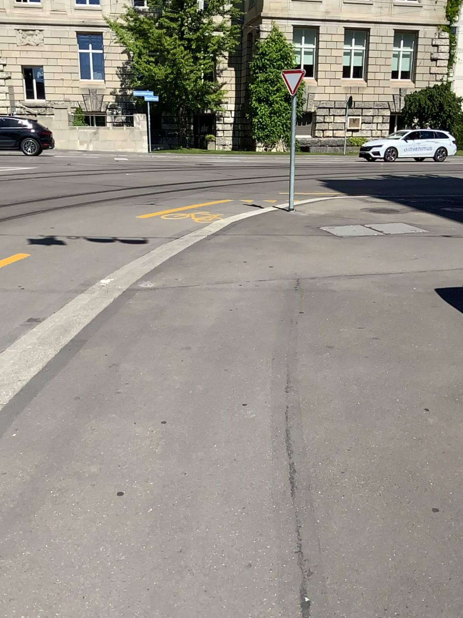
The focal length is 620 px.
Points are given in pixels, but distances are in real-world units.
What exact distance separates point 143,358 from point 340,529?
76.1 inches

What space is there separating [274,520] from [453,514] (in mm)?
685

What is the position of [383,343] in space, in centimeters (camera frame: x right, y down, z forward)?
(101, 23, 405)

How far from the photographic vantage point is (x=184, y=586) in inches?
77.1

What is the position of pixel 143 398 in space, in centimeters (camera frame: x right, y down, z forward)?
(-47, 48, 331)

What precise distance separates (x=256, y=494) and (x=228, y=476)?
172 mm

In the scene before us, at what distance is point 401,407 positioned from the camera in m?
3.20

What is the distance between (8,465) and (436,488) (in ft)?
6.01

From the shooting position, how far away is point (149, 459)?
2.72m

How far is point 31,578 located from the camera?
2020 millimetres

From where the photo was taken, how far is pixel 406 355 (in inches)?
152

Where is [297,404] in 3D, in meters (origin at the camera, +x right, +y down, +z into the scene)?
(0.35, 0.50, 3.23)

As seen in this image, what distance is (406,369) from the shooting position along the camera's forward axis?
3.66 meters

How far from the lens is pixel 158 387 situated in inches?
136

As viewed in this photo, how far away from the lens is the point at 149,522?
7.49 feet

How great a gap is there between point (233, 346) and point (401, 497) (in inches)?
70.9

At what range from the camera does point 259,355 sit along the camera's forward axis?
388 centimetres
